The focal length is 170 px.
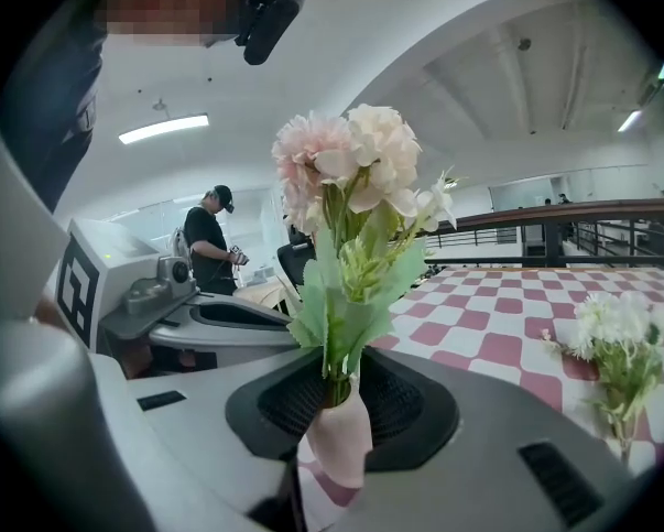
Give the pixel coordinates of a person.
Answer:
(214, 243)

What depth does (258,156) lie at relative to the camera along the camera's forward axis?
102.86 inches

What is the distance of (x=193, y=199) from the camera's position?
2407 mm

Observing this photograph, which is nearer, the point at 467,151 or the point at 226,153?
the point at 226,153

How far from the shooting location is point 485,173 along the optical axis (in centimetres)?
310.1

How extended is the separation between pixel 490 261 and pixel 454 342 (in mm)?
693

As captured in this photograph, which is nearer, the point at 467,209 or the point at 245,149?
the point at 245,149

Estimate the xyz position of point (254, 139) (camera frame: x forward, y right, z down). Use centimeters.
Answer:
(243.3, -140.5, -226.2)

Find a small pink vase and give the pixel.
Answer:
[338,435]

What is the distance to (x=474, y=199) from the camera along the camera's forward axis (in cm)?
373.6

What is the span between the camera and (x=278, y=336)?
0.335ft

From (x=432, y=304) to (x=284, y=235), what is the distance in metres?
3.158

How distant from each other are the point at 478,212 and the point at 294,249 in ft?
18.463

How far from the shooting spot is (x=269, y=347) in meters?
0.093

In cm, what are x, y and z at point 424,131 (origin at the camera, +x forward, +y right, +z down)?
(277.8, 201.0, -299.5)

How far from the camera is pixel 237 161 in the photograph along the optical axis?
8.142 feet

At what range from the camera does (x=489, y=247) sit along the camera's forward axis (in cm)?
359.9

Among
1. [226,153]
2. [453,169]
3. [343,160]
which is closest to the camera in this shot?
[343,160]

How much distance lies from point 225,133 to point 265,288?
287.1 centimetres
